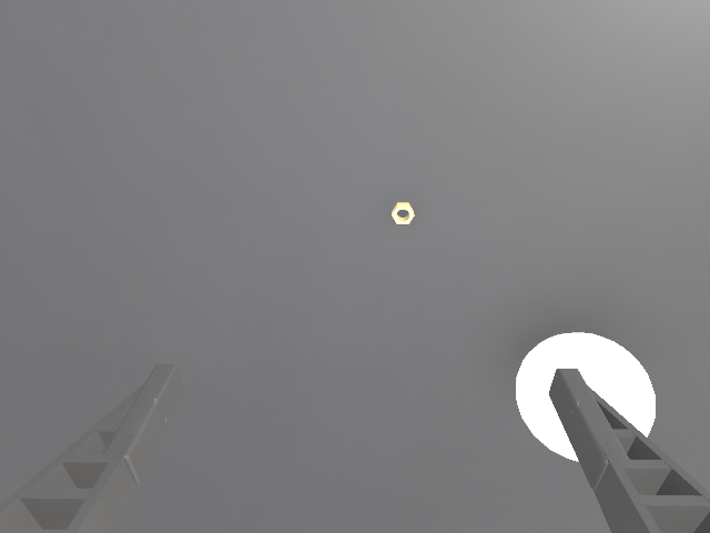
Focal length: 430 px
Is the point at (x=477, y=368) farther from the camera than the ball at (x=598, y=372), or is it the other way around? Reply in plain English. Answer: The point at (x=477, y=368) is the farther one.
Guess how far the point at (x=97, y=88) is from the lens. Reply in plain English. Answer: The point at (x=97, y=88) sits about 8 inches away.
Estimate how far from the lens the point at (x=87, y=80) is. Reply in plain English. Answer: Approximately 8 inches.
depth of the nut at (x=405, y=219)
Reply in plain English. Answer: Depth: 8 inches.
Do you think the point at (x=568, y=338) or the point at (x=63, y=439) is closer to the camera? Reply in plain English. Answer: the point at (x=568, y=338)
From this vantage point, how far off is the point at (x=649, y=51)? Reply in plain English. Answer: It's 7 inches away.
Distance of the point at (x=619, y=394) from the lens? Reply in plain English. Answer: Its depth is about 8 inches.
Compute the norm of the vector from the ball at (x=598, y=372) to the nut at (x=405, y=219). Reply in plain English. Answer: Around 5 inches, point to point.
